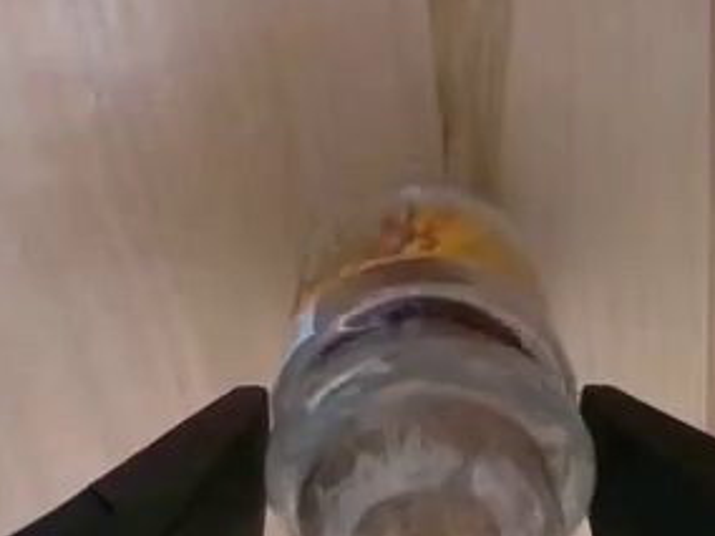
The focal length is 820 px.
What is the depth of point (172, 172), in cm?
13.5
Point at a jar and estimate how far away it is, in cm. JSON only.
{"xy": [431, 444], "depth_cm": 8.7}
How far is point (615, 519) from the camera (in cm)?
9.4
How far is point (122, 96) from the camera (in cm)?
13.0
